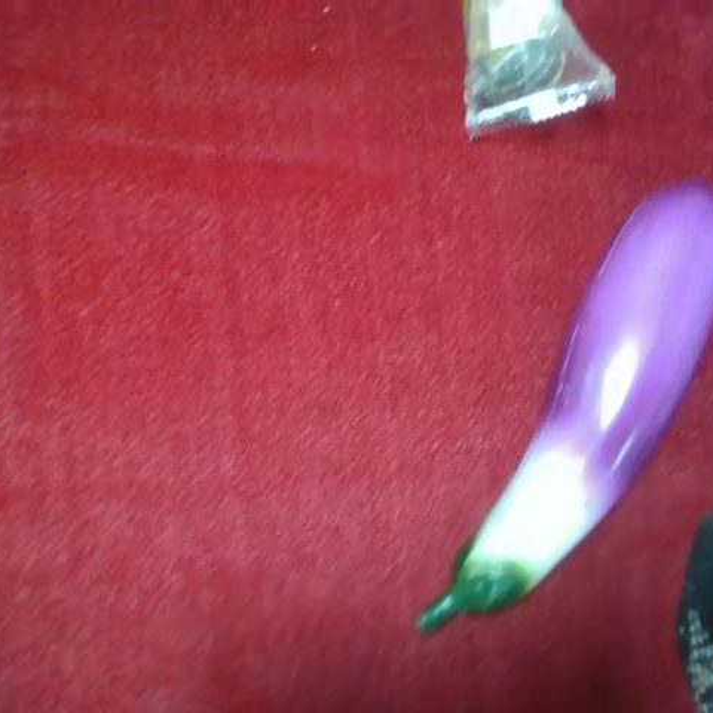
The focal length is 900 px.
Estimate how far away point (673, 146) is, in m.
0.390
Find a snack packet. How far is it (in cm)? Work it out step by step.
Location: (534, 70)
Endpoints: (469, 69), (608, 67)
Span in pixels = sqrt((608 - 469)^2 + (69 - 67)^2) = 139 px
Real span ≈ 5.3 cm
Distance = focal length * real span / span in pixels = 900 * 5.3 / 139 = 34.3 cm
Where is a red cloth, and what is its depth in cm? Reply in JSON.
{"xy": [186, 318], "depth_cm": 35.3}
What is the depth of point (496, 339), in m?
0.371
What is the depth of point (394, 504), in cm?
35.9
